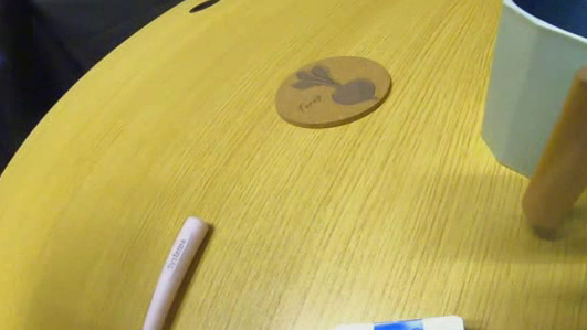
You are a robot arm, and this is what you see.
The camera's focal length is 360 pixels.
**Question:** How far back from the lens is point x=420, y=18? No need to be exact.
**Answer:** 298mm

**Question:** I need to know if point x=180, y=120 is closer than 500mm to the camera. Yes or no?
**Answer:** yes

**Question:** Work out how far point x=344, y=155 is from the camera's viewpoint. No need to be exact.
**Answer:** 205mm

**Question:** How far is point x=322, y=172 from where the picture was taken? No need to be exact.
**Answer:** 201mm

